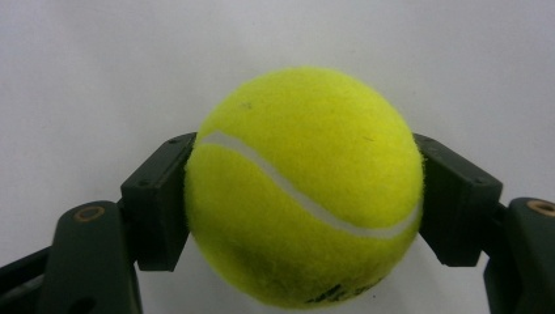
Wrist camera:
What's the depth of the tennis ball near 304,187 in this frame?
64 millimetres
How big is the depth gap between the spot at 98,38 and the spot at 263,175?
59 millimetres
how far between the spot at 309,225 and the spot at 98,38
126 millimetres
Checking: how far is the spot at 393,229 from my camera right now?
67 millimetres
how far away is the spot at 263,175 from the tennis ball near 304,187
10 millimetres
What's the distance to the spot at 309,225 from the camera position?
63 millimetres
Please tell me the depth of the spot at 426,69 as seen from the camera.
117 millimetres
